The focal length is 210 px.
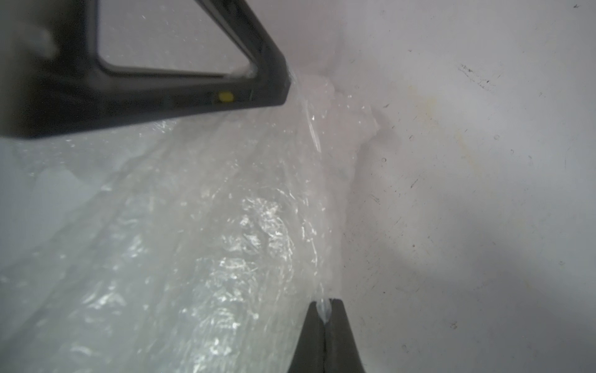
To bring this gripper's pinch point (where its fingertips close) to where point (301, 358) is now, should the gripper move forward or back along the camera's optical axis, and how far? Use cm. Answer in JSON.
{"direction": "back", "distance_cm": 3.4}

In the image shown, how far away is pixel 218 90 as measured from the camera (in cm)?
7.9

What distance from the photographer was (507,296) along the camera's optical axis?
141 mm

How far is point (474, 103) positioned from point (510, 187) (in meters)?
0.068

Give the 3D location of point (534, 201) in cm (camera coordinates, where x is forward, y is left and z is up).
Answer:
(15.3, -16.8, -0.6)

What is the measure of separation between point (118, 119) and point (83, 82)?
0.011m

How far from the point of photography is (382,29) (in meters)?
0.189

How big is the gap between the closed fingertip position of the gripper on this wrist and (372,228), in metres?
0.077

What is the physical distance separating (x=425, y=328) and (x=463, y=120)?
14.9 cm

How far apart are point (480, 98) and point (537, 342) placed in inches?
6.59

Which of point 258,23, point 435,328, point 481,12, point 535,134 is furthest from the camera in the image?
point 481,12

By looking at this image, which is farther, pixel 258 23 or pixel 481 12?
pixel 481 12

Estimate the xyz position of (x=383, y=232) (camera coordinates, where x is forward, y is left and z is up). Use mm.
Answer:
(151, -56, -27)

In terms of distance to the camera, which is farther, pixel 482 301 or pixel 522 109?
pixel 522 109

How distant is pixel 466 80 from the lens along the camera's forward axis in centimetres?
17.5

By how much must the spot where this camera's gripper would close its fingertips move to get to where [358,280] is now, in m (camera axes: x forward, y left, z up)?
(0.052, -0.033, -0.007)

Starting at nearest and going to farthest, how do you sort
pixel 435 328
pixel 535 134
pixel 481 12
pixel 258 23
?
1. pixel 258 23
2. pixel 435 328
3. pixel 535 134
4. pixel 481 12

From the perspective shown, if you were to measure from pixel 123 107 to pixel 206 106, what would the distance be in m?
0.025

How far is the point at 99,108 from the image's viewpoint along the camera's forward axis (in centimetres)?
5.8

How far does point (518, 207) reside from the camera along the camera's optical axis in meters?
0.152

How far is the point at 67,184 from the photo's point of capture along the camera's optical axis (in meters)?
0.127

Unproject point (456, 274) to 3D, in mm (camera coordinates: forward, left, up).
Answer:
(144, -104, -54)

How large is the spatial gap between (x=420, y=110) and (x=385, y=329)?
0.512 ft

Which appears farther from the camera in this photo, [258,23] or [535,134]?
[535,134]

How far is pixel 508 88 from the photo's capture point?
0.566 feet

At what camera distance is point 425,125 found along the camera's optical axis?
0.546ft

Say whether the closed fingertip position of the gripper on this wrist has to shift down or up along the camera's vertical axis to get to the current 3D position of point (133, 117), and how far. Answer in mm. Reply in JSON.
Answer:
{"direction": "up", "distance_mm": 72}
